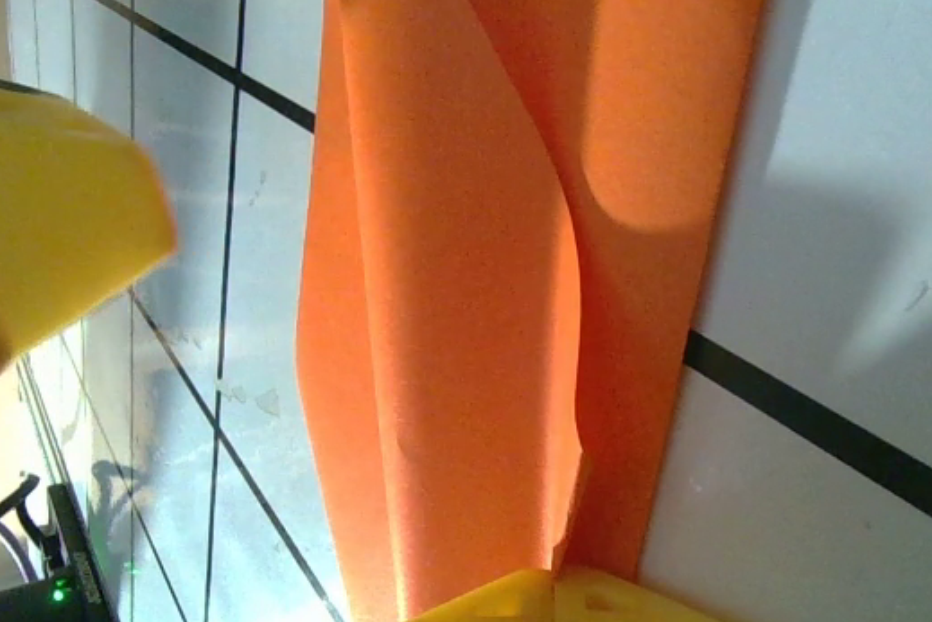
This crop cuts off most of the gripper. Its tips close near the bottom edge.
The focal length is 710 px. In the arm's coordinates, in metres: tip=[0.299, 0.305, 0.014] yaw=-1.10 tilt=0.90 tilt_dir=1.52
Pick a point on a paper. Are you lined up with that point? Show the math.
Paper: at (466, 268)
Going straight down, the gripper lands at: (581, 595)
Error right in the image ≈ -0.011 m
Error up in the image ≈ 0.045 m
Image right, in the arm's axes = (cos(yaw), sin(yaw)) = (cos(-1.10), sin(-1.10)) = (0.454, -0.891)
Image up, in the arm's axes = (-sin(yaw), cos(yaw)) = (0.891, 0.454)
Move = error right · image right + error up · image up = -0.011 · (0.454, -0.891) + 0.045 · (0.891, 0.454) = (0.035, 0.030) m
New position = tip + move = (0.299, 0.305) + (0.035, 0.030) = (0.334, 0.335) m
Length of the move = √(0.035² + 0.030²) = 0.046 m
Lined up (within 0.02 m)? 0.046 ≥ 0.02, so no
